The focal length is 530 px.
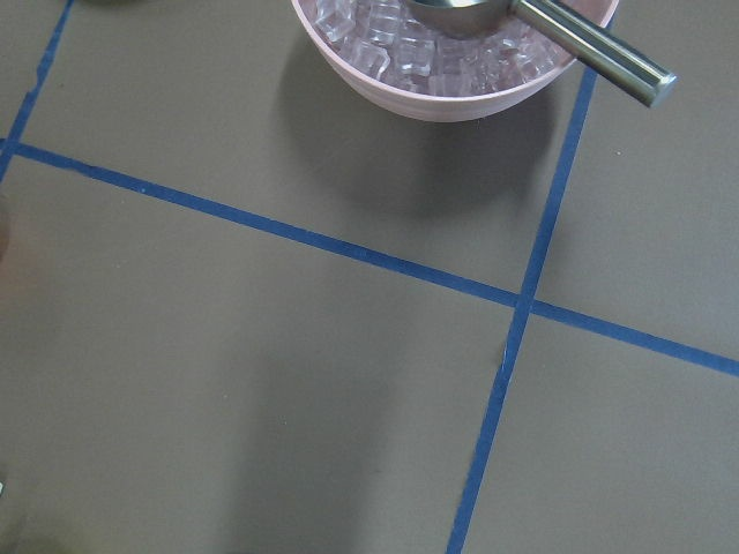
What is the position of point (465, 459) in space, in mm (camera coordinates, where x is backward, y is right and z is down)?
(-355, 63, 123)

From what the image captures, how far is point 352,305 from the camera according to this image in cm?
37.2

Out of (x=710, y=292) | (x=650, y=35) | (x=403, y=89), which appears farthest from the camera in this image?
(x=650, y=35)

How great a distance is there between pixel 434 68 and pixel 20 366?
35.0 cm

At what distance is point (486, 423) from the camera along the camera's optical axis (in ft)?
1.17

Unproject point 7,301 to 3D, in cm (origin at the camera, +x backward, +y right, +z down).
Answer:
(-38.3, -26.1, 1.9)

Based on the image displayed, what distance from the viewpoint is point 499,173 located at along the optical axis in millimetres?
382

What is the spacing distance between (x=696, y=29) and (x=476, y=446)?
34.3 centimetres

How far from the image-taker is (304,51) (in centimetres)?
40.1

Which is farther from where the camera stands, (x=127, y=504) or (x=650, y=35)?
(x=650, y=35)

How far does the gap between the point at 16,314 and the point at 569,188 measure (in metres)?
0.40

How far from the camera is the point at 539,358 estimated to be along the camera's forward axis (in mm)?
362

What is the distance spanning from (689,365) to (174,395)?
35.0 centimetres

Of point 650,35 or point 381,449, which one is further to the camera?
point 650,35

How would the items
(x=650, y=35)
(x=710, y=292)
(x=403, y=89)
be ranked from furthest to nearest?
(x=650, y=35) → (x=710, y=292) → (x=403, y=89)

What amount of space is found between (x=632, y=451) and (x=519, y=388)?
0.273ft

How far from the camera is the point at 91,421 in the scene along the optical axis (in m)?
0.37

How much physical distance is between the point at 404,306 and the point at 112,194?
0.23m

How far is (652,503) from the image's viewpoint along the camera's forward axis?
346 millimetres

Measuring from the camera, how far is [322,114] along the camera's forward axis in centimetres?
39.4

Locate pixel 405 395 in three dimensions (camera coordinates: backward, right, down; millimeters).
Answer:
(-362, 24, 82)

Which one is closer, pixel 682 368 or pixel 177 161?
pixel 682 368

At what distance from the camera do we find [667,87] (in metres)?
0.26
